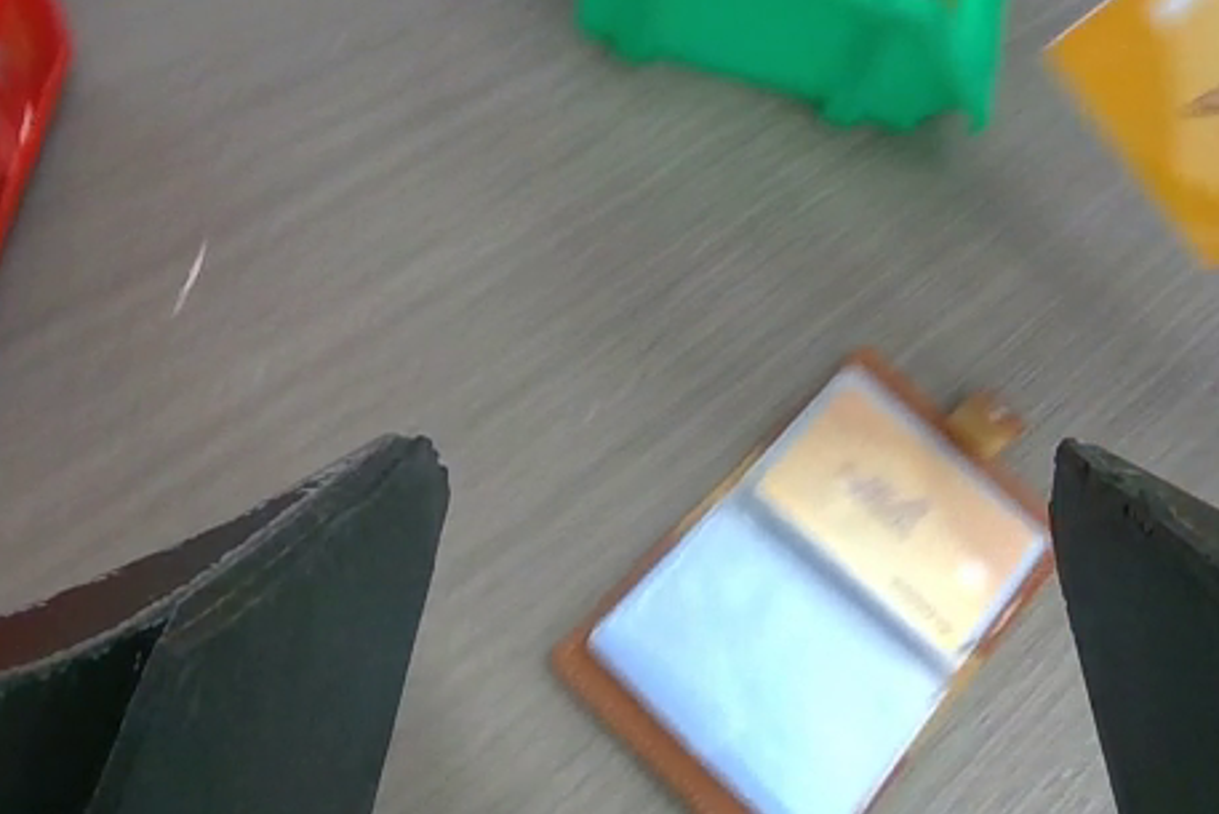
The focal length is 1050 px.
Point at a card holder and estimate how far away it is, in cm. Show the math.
Pixel: (769, 660)
Edges: (668, 783), (1017, 423)
Apparent size = sqrt((1017 - 668)^2 + (783 - 423)^2) = 501 px
Actual size ≈ 17.1 cm
Distance from the camera = focal length * actual size / apparent size = 1050 * 17.1 / 501 = 35.8 cm
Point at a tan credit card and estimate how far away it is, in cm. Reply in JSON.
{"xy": [1177, 62], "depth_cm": 22.1}
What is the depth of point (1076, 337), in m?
0.414
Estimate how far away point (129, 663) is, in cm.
7.4
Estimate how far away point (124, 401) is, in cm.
33.5
